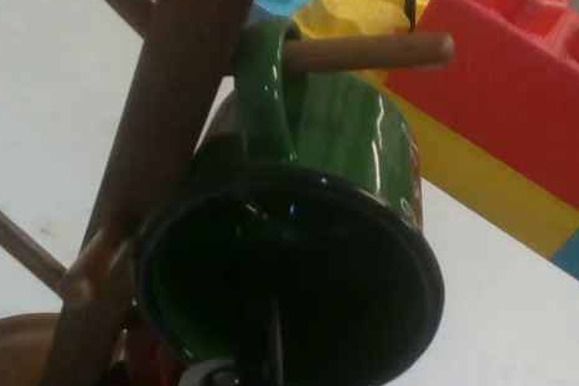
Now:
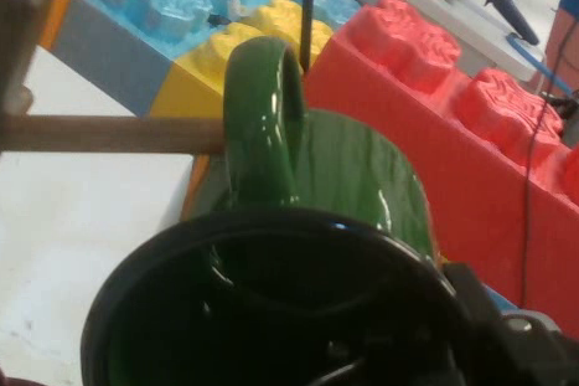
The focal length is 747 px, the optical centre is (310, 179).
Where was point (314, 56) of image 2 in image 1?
[420, 6]
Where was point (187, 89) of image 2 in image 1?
hidden
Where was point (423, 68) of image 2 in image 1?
[536, 9]
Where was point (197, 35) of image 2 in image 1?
out of view
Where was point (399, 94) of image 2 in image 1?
[513, 37]
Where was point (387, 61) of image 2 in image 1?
[498, 4]
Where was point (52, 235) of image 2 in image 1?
hidden
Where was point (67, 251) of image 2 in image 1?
hidden
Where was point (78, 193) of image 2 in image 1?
hidden
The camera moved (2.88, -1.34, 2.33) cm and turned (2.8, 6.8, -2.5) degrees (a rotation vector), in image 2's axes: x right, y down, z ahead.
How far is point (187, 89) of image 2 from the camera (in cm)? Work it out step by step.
Match in image 1: hidden, so can't triangulate
Depth by eye ≈ 91.8 cm
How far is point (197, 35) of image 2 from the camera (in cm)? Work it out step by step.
Match in image 1: out of view, so can't triangulate
Depth by eye ≈ 97.1 cm
